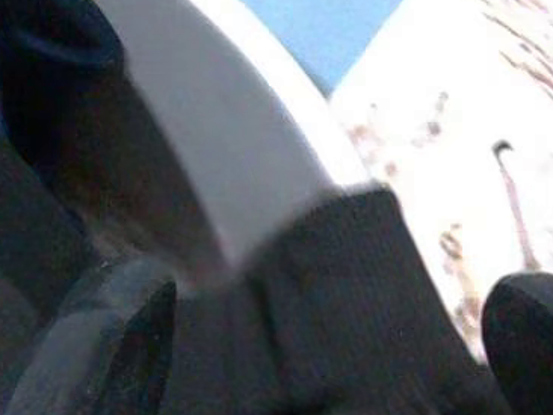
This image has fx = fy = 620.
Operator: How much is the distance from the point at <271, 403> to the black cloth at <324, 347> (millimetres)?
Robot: 17
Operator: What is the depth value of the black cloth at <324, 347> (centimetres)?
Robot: 12.3
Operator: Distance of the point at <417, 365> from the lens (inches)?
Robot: 4.5
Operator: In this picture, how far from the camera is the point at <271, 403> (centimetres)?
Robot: 12.7
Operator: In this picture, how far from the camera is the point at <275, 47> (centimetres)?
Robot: 17.2
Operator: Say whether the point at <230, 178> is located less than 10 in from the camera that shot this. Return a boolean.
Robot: true
